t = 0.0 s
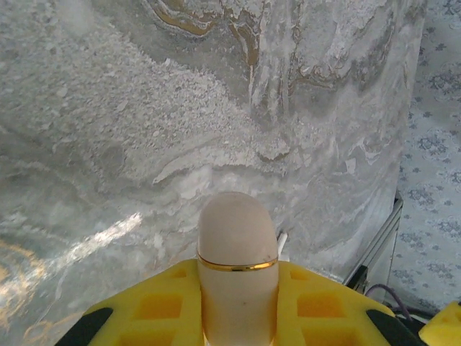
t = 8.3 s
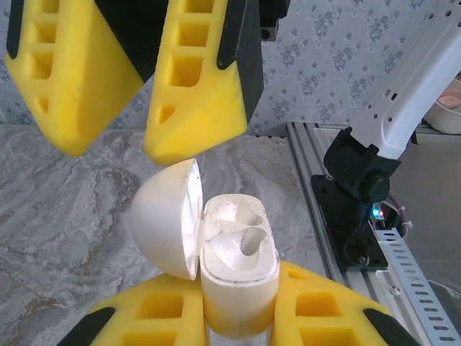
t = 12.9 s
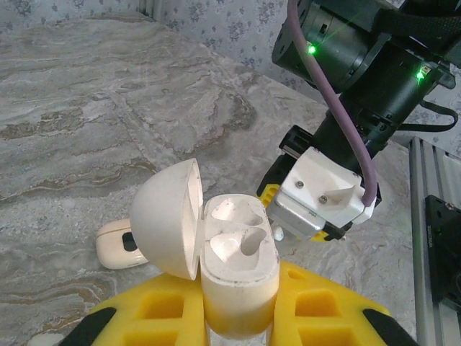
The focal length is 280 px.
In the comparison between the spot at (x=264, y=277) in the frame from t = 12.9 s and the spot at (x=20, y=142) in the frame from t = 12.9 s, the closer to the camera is the spot at (x=264, y=277) in the frame from t = 12.9 s.
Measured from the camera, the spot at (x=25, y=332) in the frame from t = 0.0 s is 116 millimetres away.
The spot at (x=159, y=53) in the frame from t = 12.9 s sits 550 millimetres from the camera.
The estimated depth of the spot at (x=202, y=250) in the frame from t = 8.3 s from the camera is 70 millimetres.
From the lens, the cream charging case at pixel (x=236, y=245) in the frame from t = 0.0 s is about 65 millimetres away.
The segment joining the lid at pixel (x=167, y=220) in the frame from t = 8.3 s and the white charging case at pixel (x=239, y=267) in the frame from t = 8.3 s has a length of 20 millimetres.
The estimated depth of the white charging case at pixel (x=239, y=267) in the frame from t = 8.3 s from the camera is 66 millimetres.
